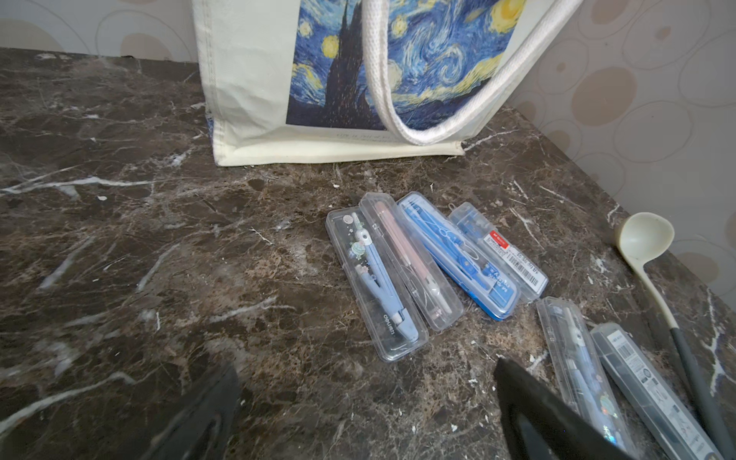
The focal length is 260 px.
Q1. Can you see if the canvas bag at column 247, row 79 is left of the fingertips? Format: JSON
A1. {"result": true}

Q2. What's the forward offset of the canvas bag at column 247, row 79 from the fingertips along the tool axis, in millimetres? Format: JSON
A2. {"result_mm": 168}

